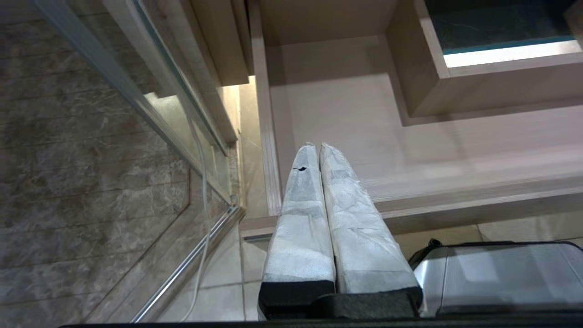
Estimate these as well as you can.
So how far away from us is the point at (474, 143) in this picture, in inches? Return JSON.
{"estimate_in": 20.2}
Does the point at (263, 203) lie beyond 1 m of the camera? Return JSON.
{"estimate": false}
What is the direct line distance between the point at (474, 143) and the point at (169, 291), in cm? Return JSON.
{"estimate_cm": 68.3}
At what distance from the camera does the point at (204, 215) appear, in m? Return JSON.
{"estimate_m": 0.687}
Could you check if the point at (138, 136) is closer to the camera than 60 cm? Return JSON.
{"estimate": false}
